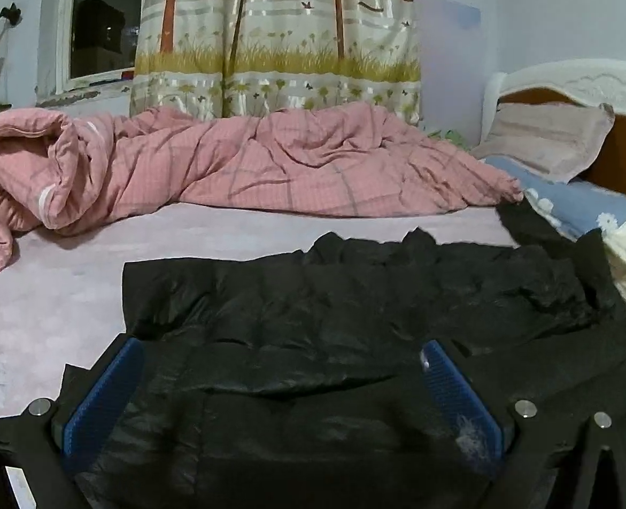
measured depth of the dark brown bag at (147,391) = no dark brown bag visible
black puffy jacket position in the image = (335,312)
